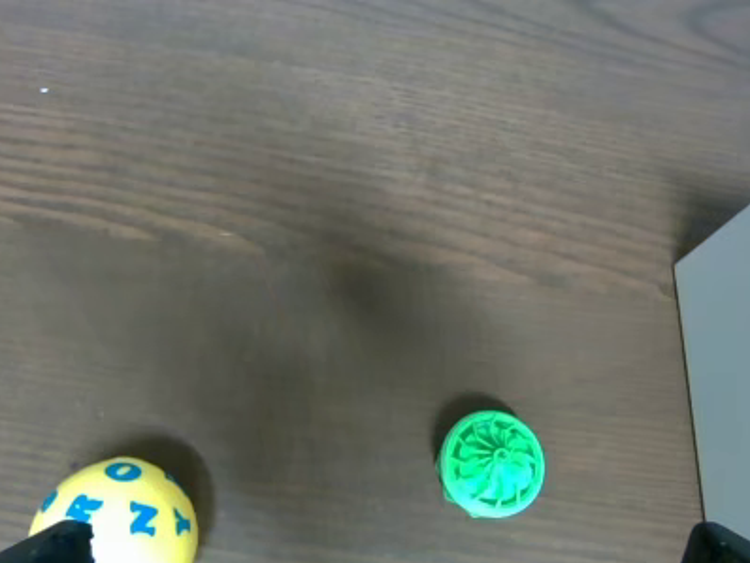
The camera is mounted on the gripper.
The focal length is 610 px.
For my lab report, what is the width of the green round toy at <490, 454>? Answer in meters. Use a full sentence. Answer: Side to side, the width of the green round toy at <490, 454> is about 0.05 m.
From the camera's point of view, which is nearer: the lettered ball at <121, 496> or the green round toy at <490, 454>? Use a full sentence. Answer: Comparing the lettered ball at <121, 496> and the green round toy at <490, 454>, the smaller distance from the camera belongs to the lettered ball.
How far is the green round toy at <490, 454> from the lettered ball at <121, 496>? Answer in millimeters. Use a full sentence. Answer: As the crow flies, the green round toy at <490, 454> to the lettered ball at <121, 496> is 166 mm.
